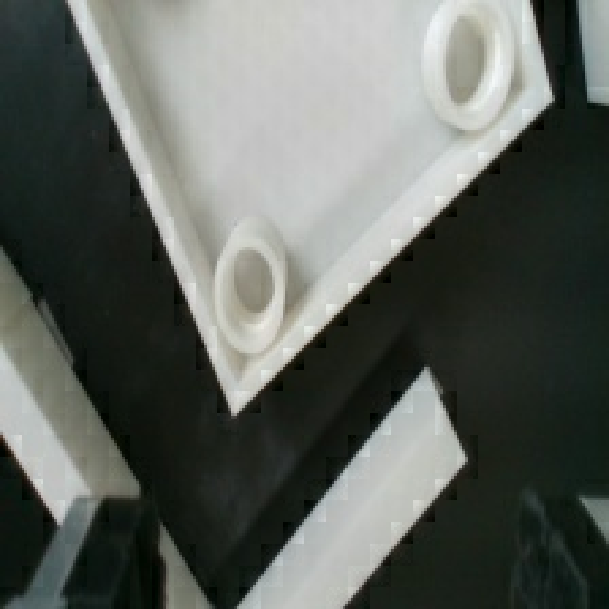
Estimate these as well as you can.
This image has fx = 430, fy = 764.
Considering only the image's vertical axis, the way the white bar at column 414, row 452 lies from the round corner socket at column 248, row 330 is down.
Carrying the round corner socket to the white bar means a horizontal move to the right in the frame.
